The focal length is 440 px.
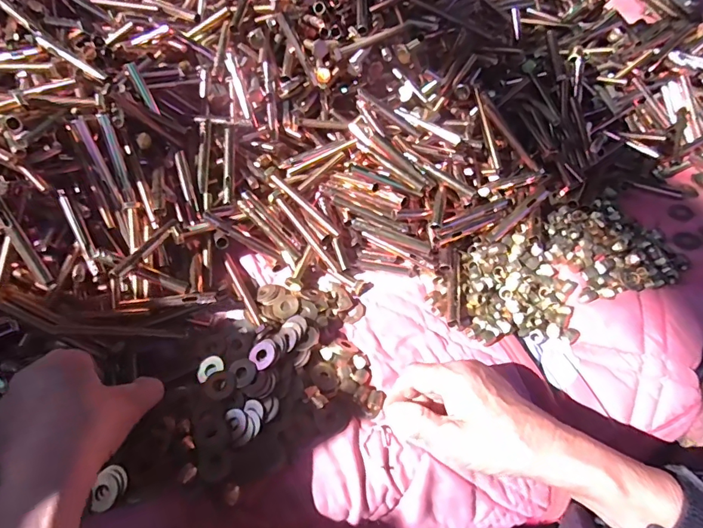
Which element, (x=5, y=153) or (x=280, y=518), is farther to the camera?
(x=5, y=153)

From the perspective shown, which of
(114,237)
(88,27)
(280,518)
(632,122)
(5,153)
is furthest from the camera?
(632,122)

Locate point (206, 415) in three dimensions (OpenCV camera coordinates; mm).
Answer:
(-117, 122, 352)

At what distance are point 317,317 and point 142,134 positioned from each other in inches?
9.98

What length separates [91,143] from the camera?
0.40 m

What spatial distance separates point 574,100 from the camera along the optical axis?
0.53 metres

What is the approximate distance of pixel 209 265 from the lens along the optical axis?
0.43 meters

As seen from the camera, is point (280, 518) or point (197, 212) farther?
point (197, 212)

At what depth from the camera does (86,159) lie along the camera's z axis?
0.40 meters

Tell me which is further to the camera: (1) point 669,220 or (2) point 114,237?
(1) point 669,220

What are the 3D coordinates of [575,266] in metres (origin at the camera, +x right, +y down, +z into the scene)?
(0.235, 0.003, 0.457)

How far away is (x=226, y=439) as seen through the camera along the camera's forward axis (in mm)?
337

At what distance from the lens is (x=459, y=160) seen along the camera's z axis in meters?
0.47

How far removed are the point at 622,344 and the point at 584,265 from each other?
0.292 feet

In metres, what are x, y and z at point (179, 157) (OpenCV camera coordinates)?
(-0.176, -0.109, 0.448)

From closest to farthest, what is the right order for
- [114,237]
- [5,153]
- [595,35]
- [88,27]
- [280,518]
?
[280,518], [5,153], [114,237], [88,27], [595,35]

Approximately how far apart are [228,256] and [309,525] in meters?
0.25

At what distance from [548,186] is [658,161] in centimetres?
16.8

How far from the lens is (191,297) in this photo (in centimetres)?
39.0

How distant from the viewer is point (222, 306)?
42.3 centimetres

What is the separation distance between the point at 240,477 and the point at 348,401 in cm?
10.1

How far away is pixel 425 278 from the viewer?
452mm

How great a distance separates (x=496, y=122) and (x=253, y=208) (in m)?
0.29
